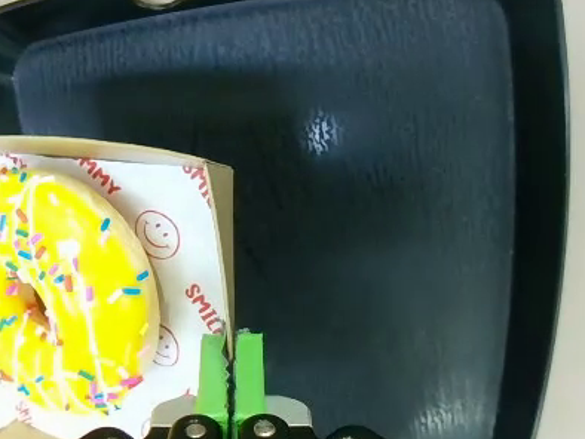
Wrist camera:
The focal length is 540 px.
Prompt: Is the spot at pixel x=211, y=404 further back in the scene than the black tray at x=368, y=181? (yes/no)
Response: no

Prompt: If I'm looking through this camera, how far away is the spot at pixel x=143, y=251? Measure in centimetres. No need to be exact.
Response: around 16 centimetres

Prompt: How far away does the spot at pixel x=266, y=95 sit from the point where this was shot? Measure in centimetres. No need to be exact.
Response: around 24 centimetres

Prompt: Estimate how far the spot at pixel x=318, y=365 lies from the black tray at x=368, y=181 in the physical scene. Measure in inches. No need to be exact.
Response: around 4 inches

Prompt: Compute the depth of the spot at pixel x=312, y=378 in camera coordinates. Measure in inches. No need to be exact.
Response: around 11 inches

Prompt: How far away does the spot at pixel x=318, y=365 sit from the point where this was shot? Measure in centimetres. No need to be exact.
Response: around 28 centimetres

